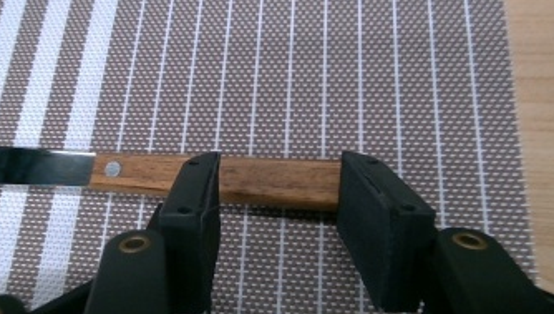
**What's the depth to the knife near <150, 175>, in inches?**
4.1

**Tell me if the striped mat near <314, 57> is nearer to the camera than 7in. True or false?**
True.

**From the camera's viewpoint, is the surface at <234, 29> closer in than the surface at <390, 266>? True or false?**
False.

